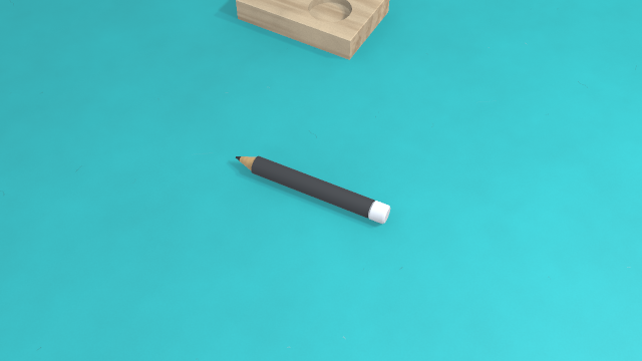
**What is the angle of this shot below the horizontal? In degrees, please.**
51

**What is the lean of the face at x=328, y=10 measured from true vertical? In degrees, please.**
90

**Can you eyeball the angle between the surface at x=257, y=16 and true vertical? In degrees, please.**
0

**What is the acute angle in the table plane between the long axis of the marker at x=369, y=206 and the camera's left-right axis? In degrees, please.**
26

